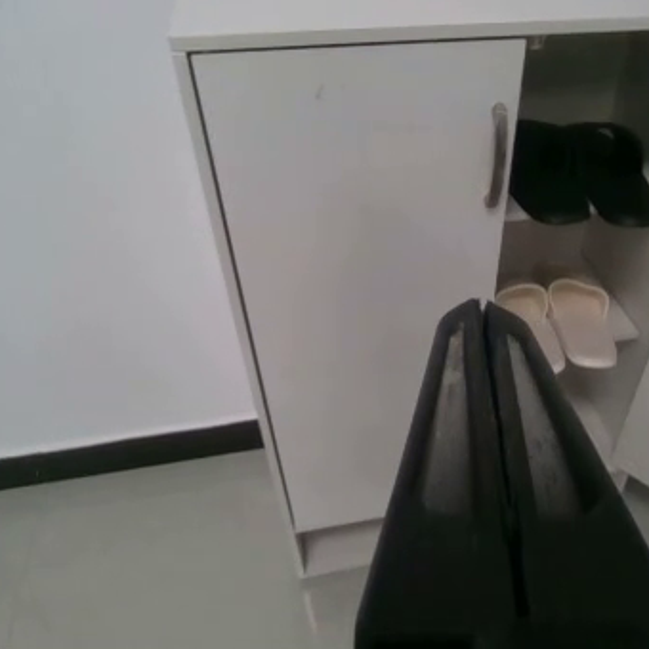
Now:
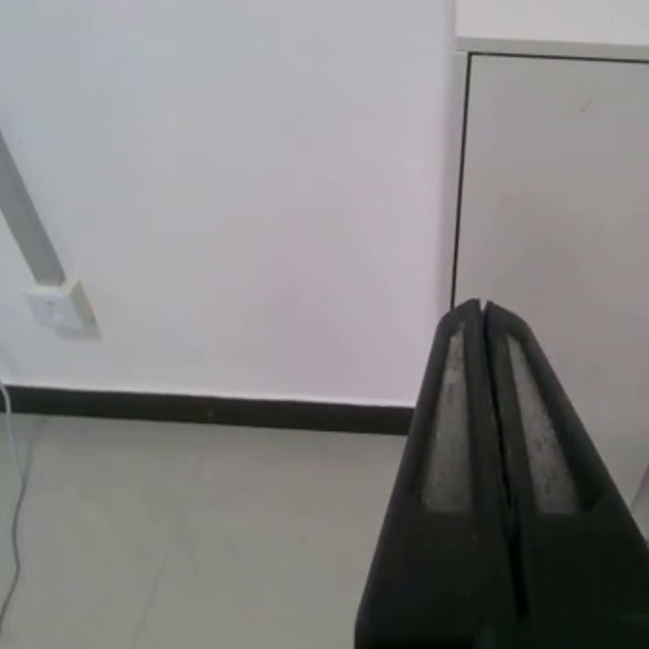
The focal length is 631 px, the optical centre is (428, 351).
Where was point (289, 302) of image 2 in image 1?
[96, 337]
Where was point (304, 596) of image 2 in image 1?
[174, 637]
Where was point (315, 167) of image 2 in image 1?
[89, 190]
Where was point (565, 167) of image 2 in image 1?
[317, 155]
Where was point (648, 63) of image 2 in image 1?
[367, 46]
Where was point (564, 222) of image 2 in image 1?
[331, 209]
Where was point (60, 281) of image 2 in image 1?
out of view
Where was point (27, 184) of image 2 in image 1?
out of view
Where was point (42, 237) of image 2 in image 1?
out of view
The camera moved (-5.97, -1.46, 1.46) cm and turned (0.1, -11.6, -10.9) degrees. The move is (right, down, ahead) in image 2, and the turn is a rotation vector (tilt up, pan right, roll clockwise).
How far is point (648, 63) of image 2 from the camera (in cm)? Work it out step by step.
Match in image 1: (367, 46)
Lens distortion: small
With the camera's turn undone = (367, 46) rotated by (-0.1, 11.6, 10.9) degrees = (554, 50)
Disparity in x = 554 - 648 = -94 px
Pixels from centre = 554 - 428 = 126 px
Depth = (focal length × move right - pixels from centre × move ahead) / disparity = (631 × (-5.97) - 126 × 1.46) / (-94) = (-3767.07 - 183.96) / (-94) = -3951.03 / (-94) = 42.0 cm
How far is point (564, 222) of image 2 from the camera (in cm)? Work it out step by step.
Match in image 1: (331, 209)
Lens distortion: small
With the camera's turn undone = (331, 209) rotated by (-0.1, 11.6, 10.9) degrees = (487, 207)
Disparity in x = 487 - 564 = -77 px
Pixels from centre = 487 - 428 = 59 px
Depth = (focal length × move right - pixels from centre × move ahead) / disparity = (631 × (-5.97) - 59 × 1.46) / (-77) = (-3767.07 - 86.14) / (-77) = -3853.21 / (-77) = 50.0 cm
